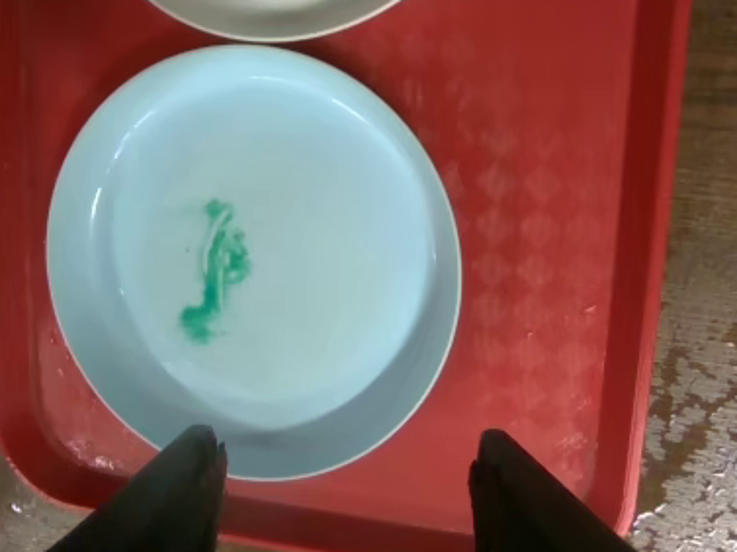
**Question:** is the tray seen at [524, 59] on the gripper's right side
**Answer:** yes

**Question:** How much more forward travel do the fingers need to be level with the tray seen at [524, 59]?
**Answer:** 18.7 centimetres

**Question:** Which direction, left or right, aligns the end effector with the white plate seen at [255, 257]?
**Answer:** left

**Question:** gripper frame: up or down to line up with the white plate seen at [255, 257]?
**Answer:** down

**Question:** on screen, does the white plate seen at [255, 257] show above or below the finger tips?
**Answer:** above

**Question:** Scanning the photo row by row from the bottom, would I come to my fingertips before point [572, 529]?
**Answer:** no

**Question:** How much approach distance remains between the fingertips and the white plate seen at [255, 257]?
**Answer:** 18.3 centimetres

